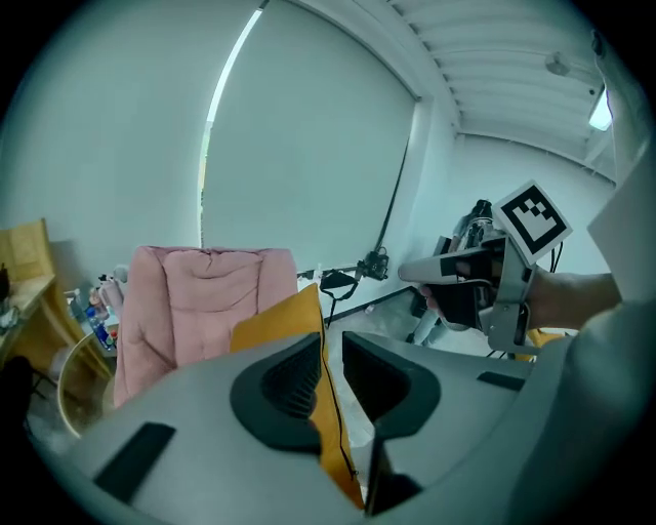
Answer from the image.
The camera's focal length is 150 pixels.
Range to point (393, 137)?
Roughly 122.7 cm

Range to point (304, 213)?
Roughly 104.8 cm

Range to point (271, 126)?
Roughly 68.2 cm

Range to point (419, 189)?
Roughly 144.5 cm

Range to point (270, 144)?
Roughly 72.8 cm

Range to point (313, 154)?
Roughly 89.7 cm

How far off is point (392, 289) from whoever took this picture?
Roughly 198.0 cm

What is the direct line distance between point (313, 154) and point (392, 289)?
Roughly 181.2 cm

